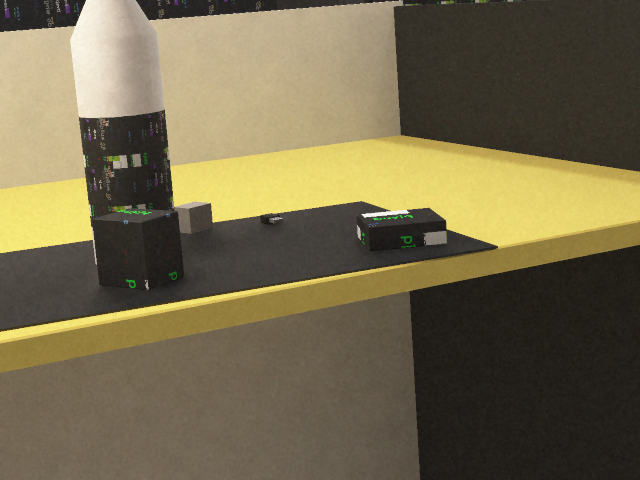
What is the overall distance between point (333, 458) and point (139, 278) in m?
1.14

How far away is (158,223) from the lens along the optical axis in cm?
110.8

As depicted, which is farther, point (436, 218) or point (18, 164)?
point (18, 164)

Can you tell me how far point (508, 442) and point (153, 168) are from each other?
99.3cm

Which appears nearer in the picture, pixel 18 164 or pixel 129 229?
pixel 129 229

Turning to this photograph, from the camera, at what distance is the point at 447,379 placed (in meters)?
2.11

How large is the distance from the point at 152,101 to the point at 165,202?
10.5 cm

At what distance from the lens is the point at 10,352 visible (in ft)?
3.22

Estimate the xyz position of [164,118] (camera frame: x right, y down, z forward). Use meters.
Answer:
(-0.160, -0.125, 1.209)

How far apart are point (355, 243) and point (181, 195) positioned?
0.46m

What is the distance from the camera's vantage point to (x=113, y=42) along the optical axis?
1.15m

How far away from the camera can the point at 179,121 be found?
75.98 inches

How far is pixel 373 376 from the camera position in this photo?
7.138ft

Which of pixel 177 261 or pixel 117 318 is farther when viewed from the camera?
pixel 177 261

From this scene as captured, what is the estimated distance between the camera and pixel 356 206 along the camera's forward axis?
1449 millimetres

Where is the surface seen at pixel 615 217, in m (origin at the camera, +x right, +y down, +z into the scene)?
(0.324, -0.025, 1.287)

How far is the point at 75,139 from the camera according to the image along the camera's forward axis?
6.094ft
